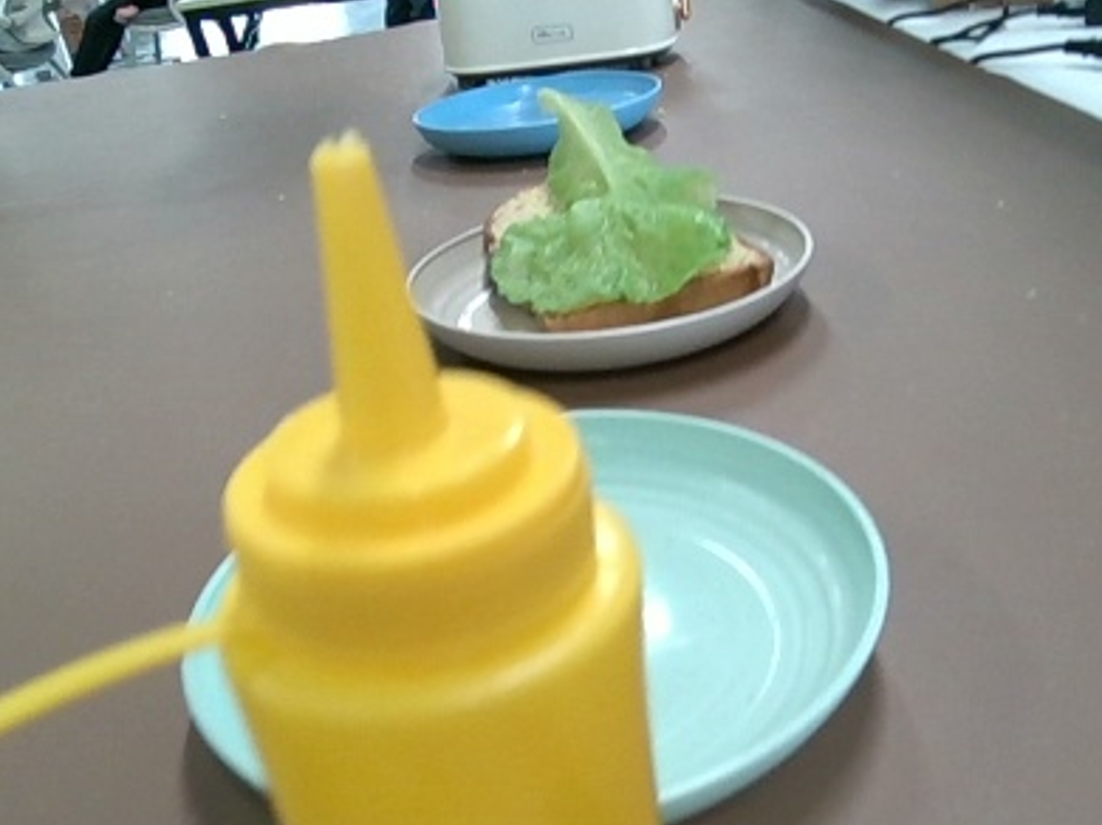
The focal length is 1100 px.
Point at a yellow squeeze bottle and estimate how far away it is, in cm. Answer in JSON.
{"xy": [433, 648], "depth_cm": 10.1}
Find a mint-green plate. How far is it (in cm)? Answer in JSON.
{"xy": [767, 569], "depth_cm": 33.1}
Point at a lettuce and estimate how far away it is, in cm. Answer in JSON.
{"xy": [634, 230], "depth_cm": 50.5}
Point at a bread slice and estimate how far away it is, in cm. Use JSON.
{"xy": [747, 266], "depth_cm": 51.0}
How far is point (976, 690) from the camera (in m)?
0.29
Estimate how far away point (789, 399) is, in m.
0.44
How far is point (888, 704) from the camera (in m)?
0.29
